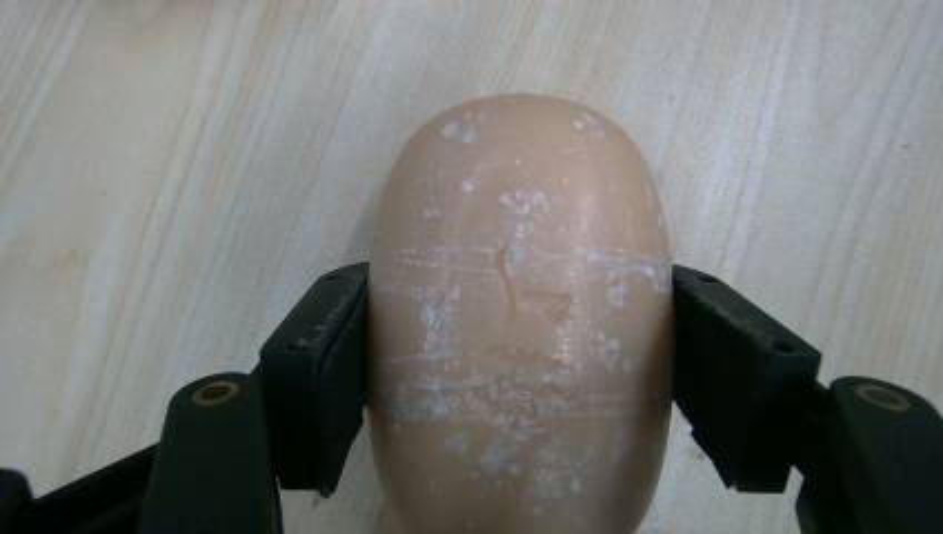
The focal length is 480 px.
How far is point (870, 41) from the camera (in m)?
0.12
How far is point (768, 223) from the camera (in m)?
0.12
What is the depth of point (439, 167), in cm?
8.0
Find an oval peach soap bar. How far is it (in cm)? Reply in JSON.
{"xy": [521, 314], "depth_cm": 7.2}
